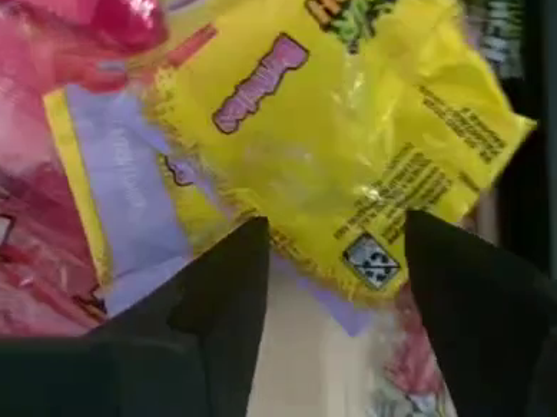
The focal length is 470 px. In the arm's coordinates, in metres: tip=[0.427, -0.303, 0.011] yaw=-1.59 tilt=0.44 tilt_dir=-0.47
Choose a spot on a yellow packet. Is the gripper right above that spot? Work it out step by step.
Yellow packet: pixel (338, 116)
Spot straight below the gripper: (339, 238)
Error right in the image ≈ -0.005 m
Error up in the image ≈ 0.027 m
Image right, in the arm's axes = (cos(yaw), sin(yaw)) = (cos(-1.59), sin(-1.59)) = (-0.019, -1.000)
Image up, in the arm's axes = (-sin(yaw), cos(yaw)) = (1.000, -0.019)
Move = error right × image right + error up × image up = -0.005 × (-0.019, -1.000) + 0.027 × (1.000, -0.019) = (0.027, 0.004) m
Target = tip + move = (0.427, -0.303) + (0.027, 0.004) = (0.454, -0.299) m
Length of the move = √(0.027² + 0.004²) = 0.027 m
Lined up (within 0.02 m)? 0.027 ≥ 0.02, so no
